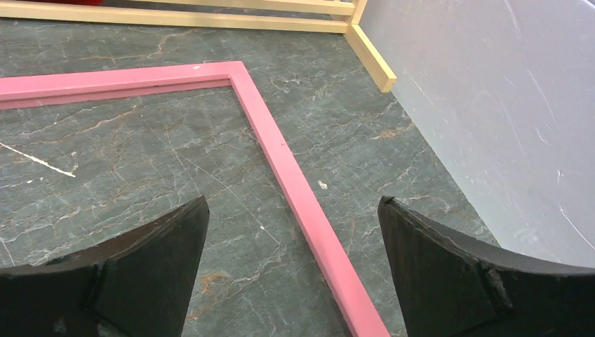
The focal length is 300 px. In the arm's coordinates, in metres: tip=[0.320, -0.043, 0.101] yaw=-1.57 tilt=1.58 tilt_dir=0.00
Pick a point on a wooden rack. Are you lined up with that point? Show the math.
Wooden rack: at (246, 22)
Where the gripper would land if lowered vertically: (266, 272)
Error right in the image ≈ -0.049 m
Error up in the image ≈ 0.323 m
Image right, in the arm's axes = (cos(yaw), sin(yaw)) = (cos(-1.57), sin(-1.57)) = (0.001, -1.000)
Image up, in the arm's axes = (-sin(yaw), cos(yaw)) = (1.000, 0.001)
Move = error right × image right + error up × image up = -0.049 × (0.001, -1.000) + 0.323 × (1.000, 0.001) = (0.323, 0.049) m
Target = tip + move = (0.320, -0.043) + (0.323, 0.049) = (0.643, 0.006) m
Length of the move = √(0.323² + 0.049²) = 0.327 m
Lined up (within 0.02 m)? 0.327 ≥ 0.02, so no
